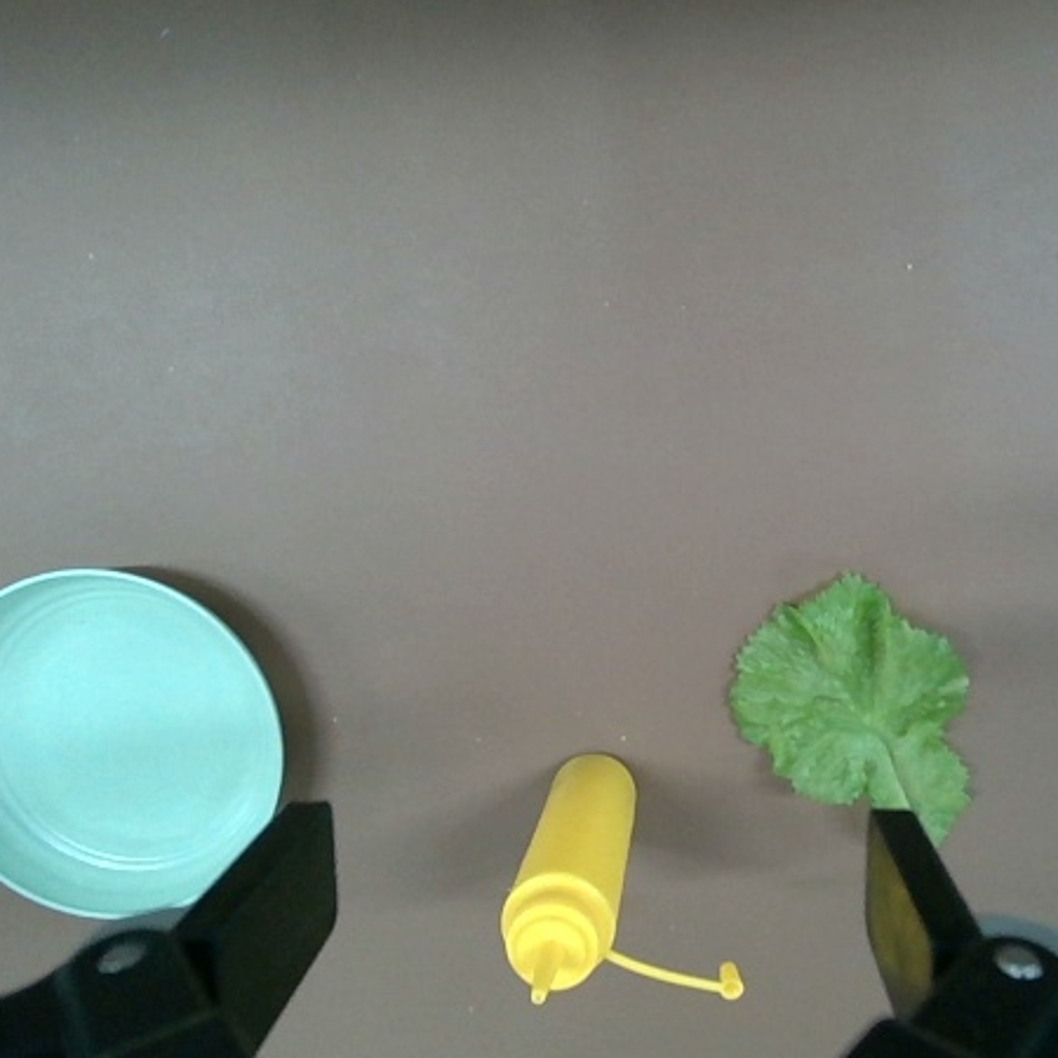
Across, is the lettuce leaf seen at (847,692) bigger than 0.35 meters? No.
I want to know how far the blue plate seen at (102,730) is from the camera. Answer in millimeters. Roughly 511 millimeters from the viewpoint.
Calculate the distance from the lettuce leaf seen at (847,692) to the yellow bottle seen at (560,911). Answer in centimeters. approx 19.8 centimeters
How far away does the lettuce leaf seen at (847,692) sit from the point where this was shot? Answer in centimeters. 49.0 centimeters from the camera.
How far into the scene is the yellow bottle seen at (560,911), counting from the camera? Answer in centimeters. That's 36.4 centimeters.
